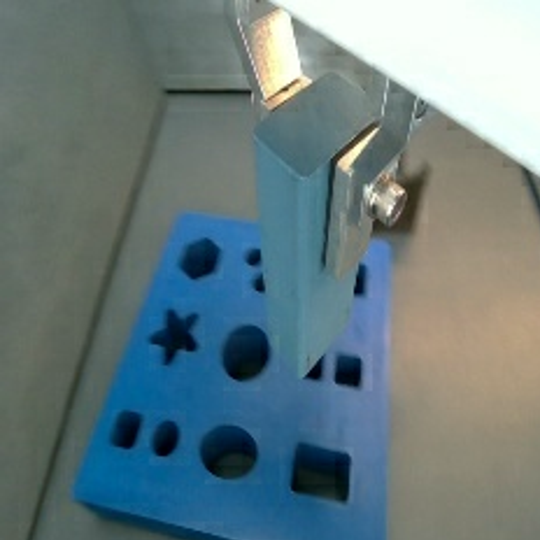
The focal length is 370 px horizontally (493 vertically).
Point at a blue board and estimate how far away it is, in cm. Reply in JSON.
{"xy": [203, 434], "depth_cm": 28.3}
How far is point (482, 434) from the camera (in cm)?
32.8
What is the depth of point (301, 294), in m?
0.161
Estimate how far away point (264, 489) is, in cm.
26.4
